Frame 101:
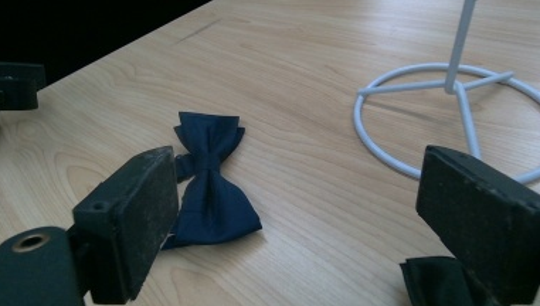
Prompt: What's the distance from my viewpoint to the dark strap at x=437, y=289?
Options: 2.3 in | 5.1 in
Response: 5.1 in

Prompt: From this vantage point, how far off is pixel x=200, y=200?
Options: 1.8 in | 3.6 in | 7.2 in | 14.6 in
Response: 7.2 in

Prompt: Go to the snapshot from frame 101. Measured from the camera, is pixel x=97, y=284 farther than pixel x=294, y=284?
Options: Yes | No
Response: No

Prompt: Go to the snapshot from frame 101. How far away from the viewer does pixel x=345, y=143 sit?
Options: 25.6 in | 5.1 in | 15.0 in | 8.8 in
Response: 8.8 in

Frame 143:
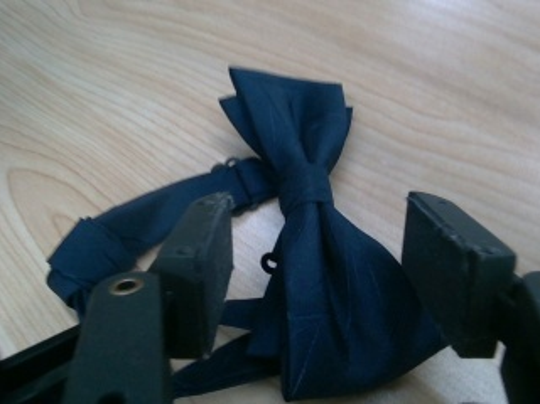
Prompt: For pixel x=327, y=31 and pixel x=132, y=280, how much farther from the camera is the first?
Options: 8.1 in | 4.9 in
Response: 4.9 in

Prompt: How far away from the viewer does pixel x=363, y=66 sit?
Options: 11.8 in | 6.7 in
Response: 6.7 in

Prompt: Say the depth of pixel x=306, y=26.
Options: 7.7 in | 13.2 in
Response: 7.7 in

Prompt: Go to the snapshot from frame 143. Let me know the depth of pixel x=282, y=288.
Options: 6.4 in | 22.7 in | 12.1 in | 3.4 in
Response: 3.4 in

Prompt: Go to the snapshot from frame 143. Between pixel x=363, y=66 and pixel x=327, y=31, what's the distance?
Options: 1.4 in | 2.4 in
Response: 1.4 in

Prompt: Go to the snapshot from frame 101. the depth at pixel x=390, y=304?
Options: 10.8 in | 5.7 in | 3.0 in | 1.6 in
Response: 5.7 in

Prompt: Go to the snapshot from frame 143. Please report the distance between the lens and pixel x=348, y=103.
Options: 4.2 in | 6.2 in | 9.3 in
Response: 6.2 in

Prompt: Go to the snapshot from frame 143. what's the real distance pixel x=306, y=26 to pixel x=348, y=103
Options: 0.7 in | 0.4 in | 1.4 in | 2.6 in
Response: 2.6 in

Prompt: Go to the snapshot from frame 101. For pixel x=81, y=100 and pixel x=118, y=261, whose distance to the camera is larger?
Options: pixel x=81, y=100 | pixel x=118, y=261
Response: pixel x=81, y=100

